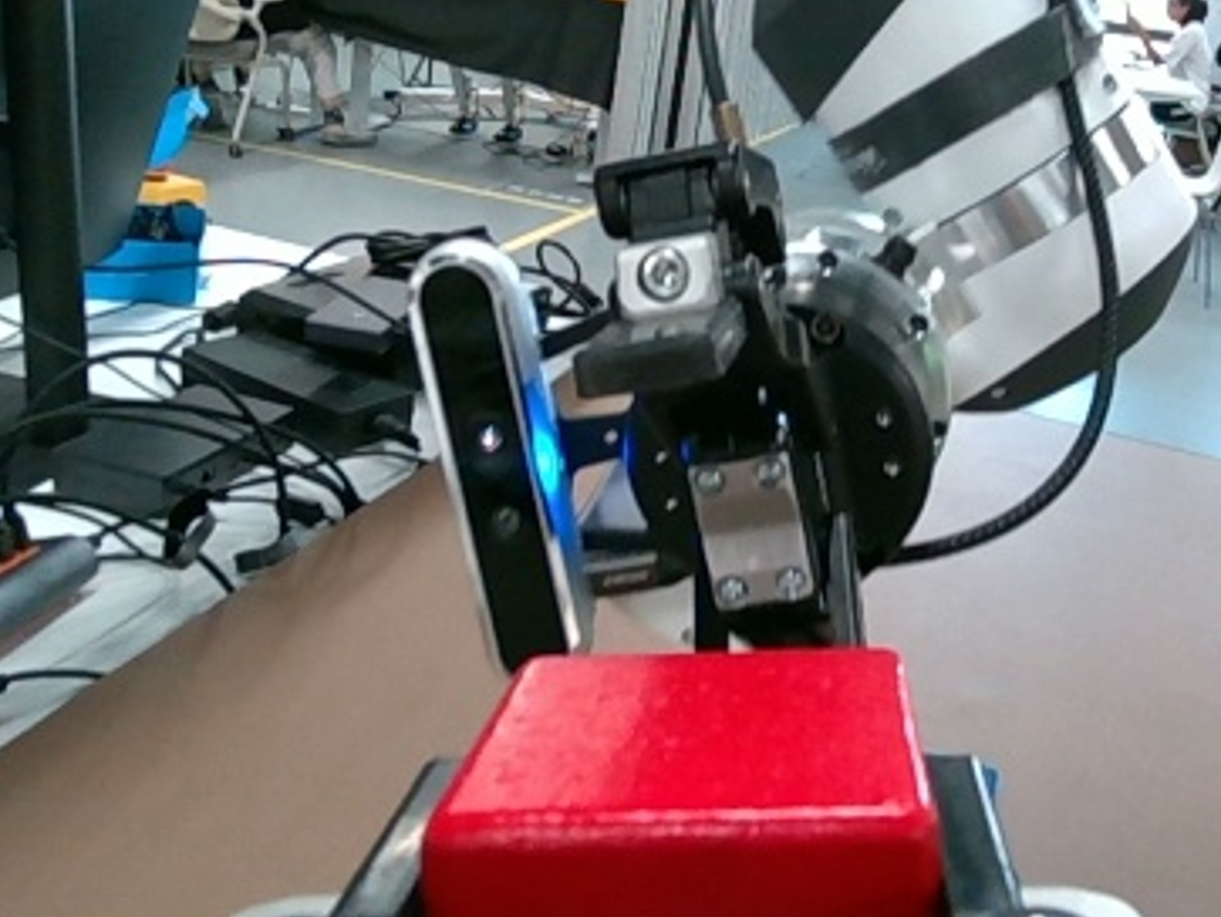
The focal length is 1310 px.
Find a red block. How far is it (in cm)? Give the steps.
Position in the image: (683, 847)
Opposite edges: (423, 888), (939, 888)
Apparent size = 939 - 423 = 516 px
Physical size ~ 5.0 cm
Distance from the camera = focal length * physical size / apparent size = 1310 * 5.0 / 516 = 12.7 cm
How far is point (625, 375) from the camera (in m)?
0.333
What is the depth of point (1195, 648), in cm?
92.4
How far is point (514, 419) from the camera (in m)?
0.330
